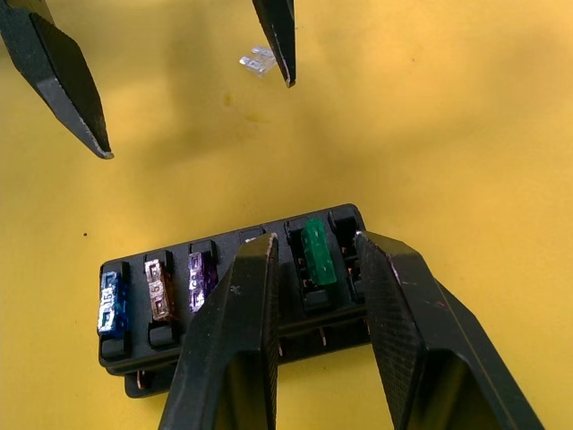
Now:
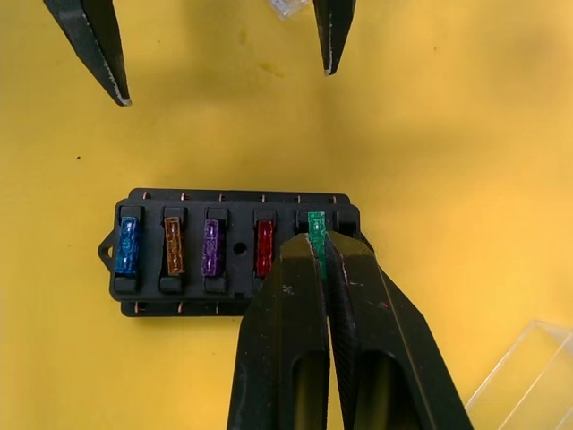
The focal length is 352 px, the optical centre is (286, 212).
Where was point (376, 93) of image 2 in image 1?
[364, 113]
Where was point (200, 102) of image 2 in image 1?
[193, 162]
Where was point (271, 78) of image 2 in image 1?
[257, 125]
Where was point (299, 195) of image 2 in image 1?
[298, 219]
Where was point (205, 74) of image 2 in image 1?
[195, 137]
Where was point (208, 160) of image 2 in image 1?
[205, 212]
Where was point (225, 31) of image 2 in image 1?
[209, 99]
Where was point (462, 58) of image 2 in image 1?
[445, 61]
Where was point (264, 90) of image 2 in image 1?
[252, 138]
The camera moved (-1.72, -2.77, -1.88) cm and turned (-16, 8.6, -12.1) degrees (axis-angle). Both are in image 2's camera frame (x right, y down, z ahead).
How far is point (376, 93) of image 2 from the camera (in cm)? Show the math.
In image 1: (364, 113)
Lens distortion: small
Without the rotation = (364, 113) rotated by (16, -8.6, 12.1) degrees = (348, 16)
Shift in y = 16 - 93 = -77 px
Pixels from centre = 16 - 212 = -196 px
Depth = (focal length * move down - pixels from centre * move ahead) / shift = (352 * (-2.77) - (-196) * (-1.88)) / (-77) = (-975.04 - 368.48) / (-77) = -1343.52 / (-77) = 17.4 cm
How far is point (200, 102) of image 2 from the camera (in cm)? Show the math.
In image 1: (193, 162)
Lens distortion: small
Without the rotation = (193, 162) rotated by (16, -8.6, 12.1) degrees = (148, 21)
Shift in y = 21 - 102 = -81 px
Pixels from centre = 21 - 212 = -191 px
Depth = (focal length * move down - pixels from centre * move ahead) / shift = (352 * (-2.77) - (-191) * (-1.88)) / (-81) = (-975.04 - 359.08) / (-81) = -1334.12 / (-81) = 16.5 cm
